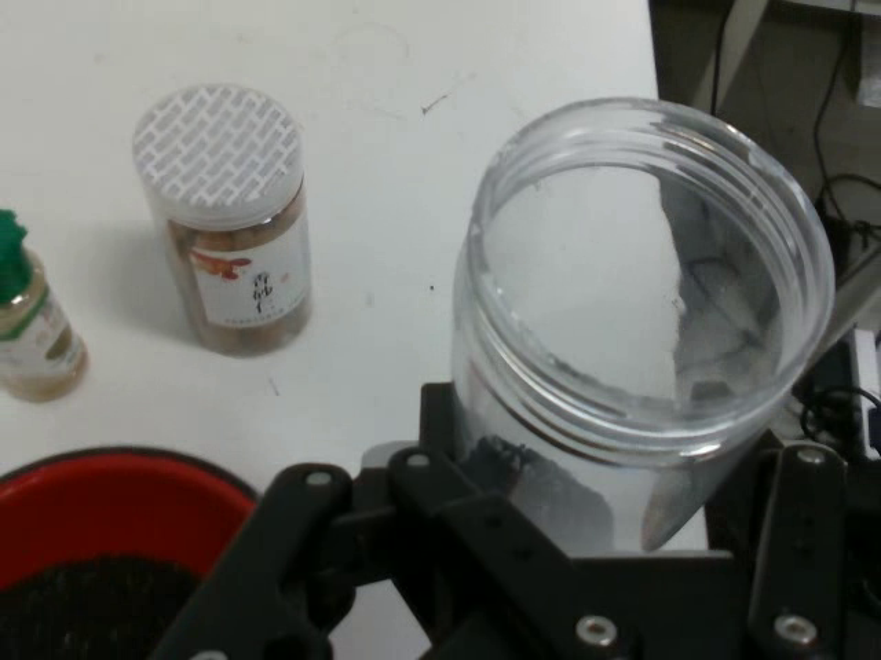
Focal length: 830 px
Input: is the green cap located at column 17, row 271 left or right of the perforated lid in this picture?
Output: Left
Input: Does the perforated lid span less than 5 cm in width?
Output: No
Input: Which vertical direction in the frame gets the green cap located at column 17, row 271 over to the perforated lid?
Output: Up
